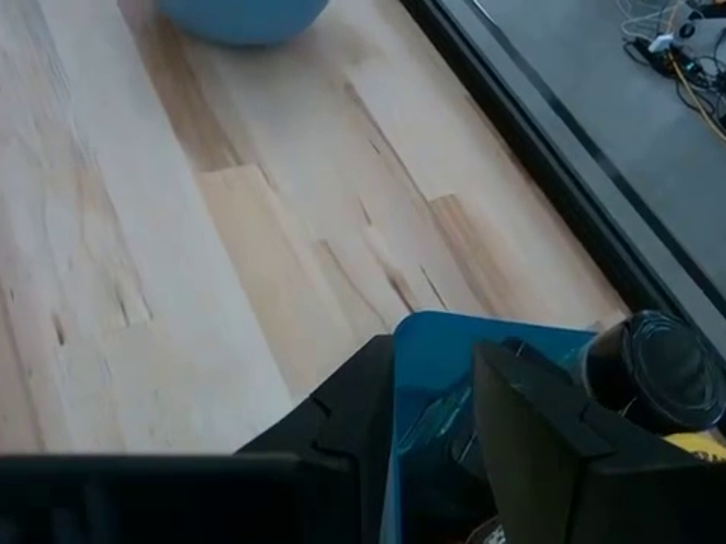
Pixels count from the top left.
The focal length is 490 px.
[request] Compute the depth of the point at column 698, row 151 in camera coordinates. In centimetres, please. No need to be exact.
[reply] Roughly 217 centimeters
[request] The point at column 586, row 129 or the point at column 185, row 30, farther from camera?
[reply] The point at column 586, row 129
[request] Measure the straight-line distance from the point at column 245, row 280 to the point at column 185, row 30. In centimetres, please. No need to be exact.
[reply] Roughly 20 centimeters
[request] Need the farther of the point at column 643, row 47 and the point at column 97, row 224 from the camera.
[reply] The point at column 643, row 47
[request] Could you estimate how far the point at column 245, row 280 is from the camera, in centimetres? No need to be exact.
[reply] Roughly 26 centimeters
